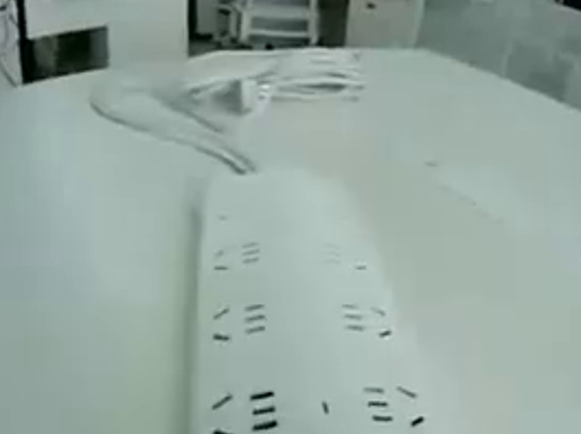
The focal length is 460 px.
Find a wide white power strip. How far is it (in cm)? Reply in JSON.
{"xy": [312, 428], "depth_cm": 14.3}
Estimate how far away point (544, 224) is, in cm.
33.6
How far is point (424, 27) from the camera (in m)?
1.49
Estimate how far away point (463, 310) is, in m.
0.24
